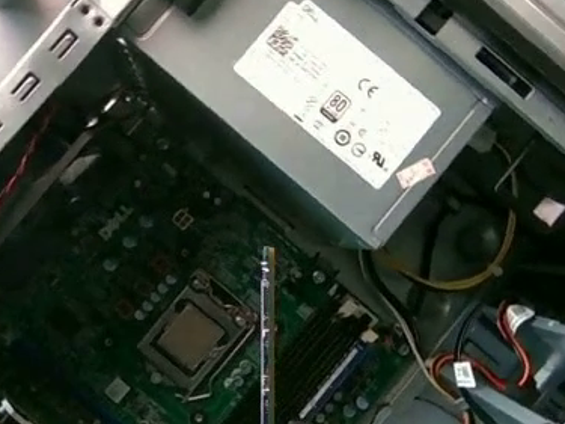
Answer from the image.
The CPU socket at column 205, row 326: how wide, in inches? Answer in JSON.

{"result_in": 2.6}

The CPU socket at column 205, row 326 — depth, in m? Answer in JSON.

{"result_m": 0.376}

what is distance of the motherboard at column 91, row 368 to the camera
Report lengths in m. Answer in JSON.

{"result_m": 0.379}

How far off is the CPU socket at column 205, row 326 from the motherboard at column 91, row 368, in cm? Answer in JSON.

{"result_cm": 7.8}

